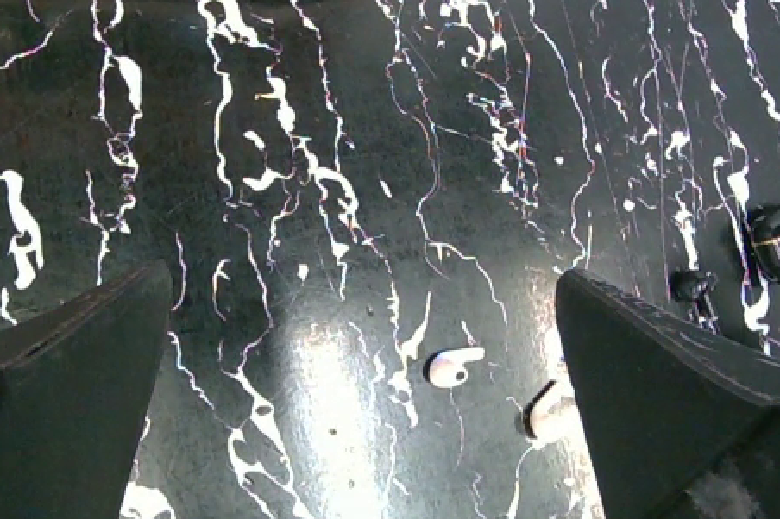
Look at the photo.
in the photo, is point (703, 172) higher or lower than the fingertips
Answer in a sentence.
In the photo, point (703, 172) appears higher than the fingertips.
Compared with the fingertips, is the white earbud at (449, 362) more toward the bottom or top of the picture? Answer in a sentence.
The white earbud at (449, 362) is closer to the bottom edge than the fingertips.
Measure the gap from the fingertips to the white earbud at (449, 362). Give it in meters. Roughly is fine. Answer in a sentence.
The white earbud at (449, 362) lies roughly 0.19 meters from the fingertips.
